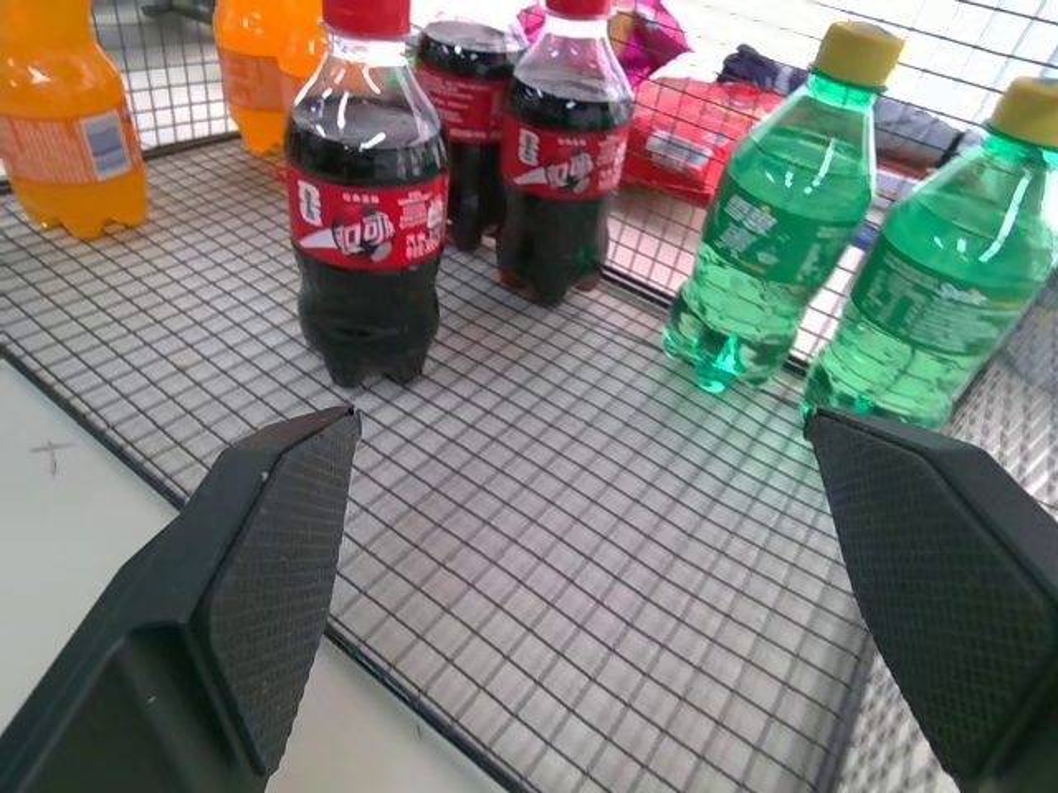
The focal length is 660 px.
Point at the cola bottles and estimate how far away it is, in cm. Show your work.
Location: (367, 205)
Edge pixels: (289, 196), (447, 188)
Span in the image = √((447 - 289)² + (196 - 188)²) = 158 px
Physical span ≈ 5.9 cm
Distance = focal length × physical span / span in the image = 660 × 5.9 / 158 = 24.6 cm
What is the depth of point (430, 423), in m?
0.284
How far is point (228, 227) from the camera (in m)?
0.380
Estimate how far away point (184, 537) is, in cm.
6.4
